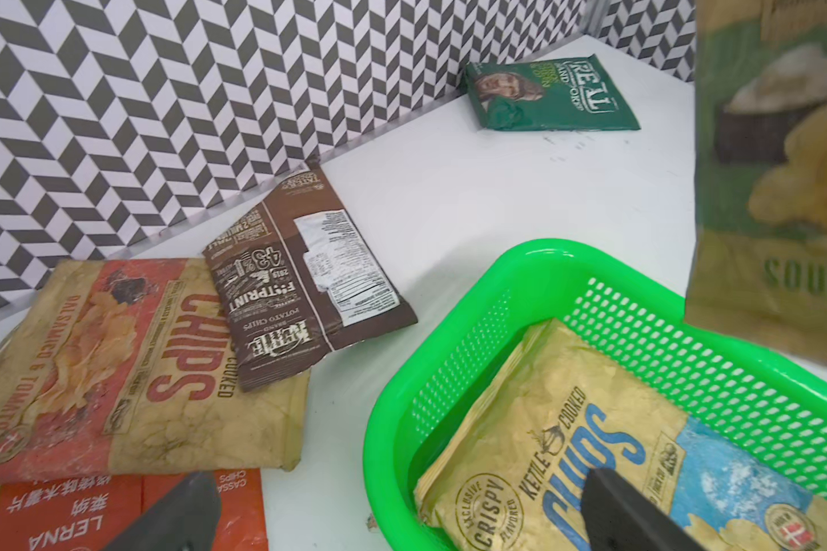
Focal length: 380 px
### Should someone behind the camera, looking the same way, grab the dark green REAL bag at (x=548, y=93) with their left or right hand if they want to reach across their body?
left

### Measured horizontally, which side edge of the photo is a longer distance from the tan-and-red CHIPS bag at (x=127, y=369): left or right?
right

